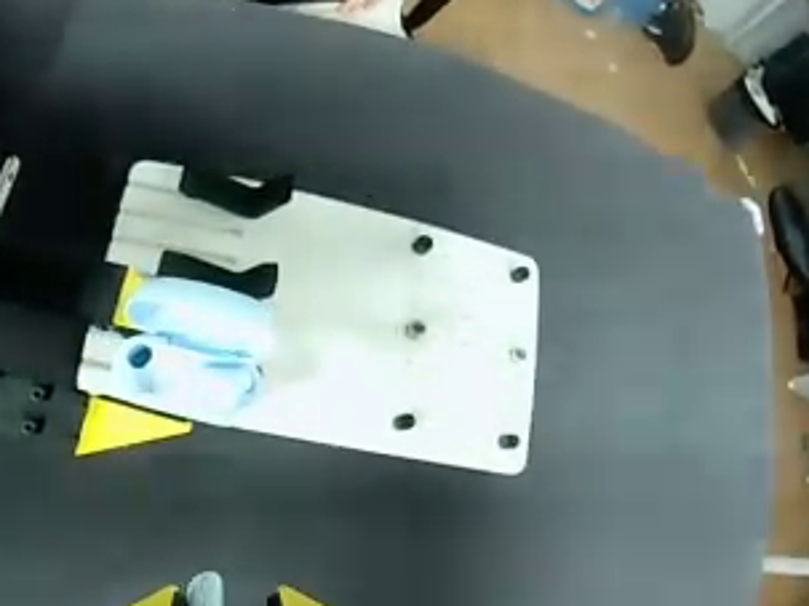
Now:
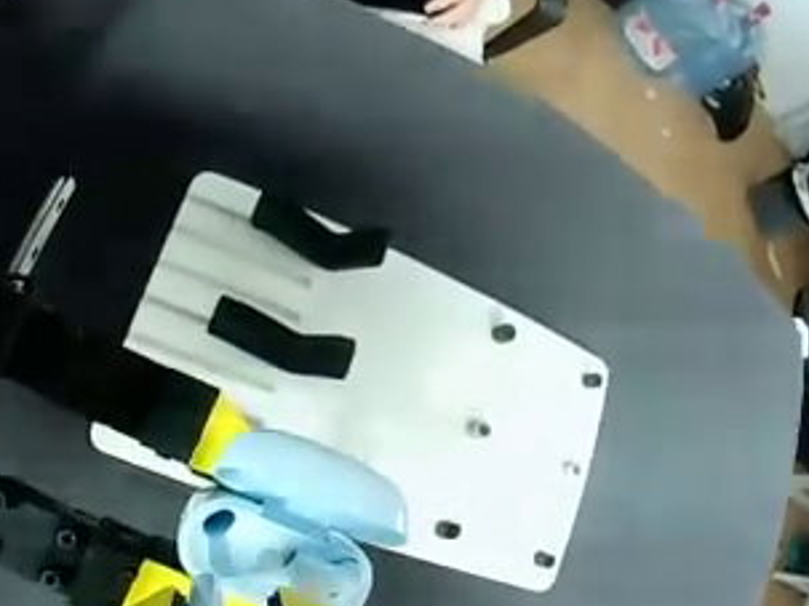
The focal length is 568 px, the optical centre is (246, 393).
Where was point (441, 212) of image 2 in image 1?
[349, 156]
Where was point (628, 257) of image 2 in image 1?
[541, 165]
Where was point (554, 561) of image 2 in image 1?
[520, 443]
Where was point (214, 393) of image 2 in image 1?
[124, 268]
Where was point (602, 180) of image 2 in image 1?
[502, 103]
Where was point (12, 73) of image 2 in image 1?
out of view
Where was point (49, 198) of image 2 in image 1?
[2, 173]
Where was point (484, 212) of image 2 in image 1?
[389, 149]
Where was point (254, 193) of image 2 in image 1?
[179, 169]
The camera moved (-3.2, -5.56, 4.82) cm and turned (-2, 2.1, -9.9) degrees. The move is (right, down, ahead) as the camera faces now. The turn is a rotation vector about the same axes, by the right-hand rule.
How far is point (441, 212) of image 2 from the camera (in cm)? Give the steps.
In image 1: (349, 156)
Lens distortion: too large to triangulate
Depth by eye ≈ 32.3 cm
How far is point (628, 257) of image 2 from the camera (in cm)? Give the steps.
In image 1: (541, 165)
Lens distortion: too large to triangulate
Depth by eye ≈ 35.3 cm
